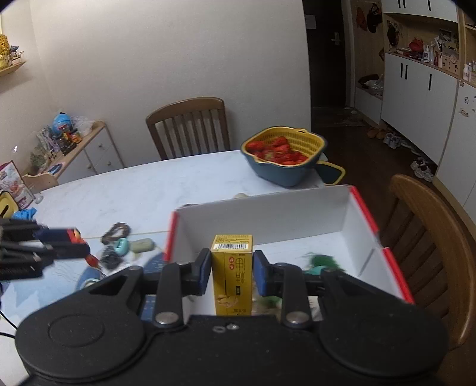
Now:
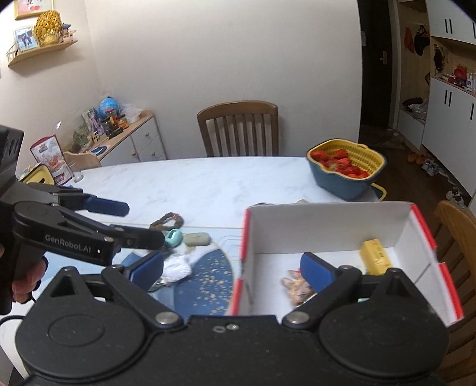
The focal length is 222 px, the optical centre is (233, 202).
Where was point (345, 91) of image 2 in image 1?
[292, 76]
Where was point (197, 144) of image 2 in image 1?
[150, 148]
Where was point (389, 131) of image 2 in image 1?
[347, 109]
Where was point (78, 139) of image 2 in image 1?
[35, 161]
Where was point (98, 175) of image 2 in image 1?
[56, 193]
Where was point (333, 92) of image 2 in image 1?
[279, 79]
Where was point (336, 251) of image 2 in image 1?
[277, 241]
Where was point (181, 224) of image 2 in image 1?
[127, 233]
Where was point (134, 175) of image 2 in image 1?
[87, 189]
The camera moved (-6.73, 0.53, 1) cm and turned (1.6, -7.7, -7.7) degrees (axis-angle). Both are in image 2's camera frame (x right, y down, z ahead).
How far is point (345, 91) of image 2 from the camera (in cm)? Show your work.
In image 1: (292, 76)
Lens distortion: too large to triangulate
Estimated depth: about 104.3 cm
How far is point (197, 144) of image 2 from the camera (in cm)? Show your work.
In image 1: (150, 148)
Lens distortion: too large to triangulate
Estimated depth: about 141.0 cm
